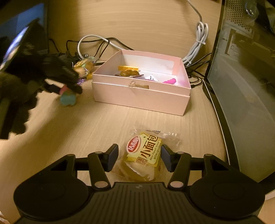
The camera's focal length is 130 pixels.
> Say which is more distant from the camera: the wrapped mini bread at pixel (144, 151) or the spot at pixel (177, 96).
the spot at pixel (177, 96)
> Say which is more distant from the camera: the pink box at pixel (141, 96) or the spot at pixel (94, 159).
the pink box at pixel (141, 96)
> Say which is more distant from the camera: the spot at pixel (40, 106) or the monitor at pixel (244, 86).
the spot at pixel (40, 106)
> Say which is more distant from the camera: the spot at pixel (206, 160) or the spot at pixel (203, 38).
the spot at pixel (203, 38)
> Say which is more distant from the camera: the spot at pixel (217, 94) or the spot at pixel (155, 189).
the spot at pixel (217, 94)
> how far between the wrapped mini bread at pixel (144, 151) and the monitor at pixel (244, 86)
about 19.5 centimetres
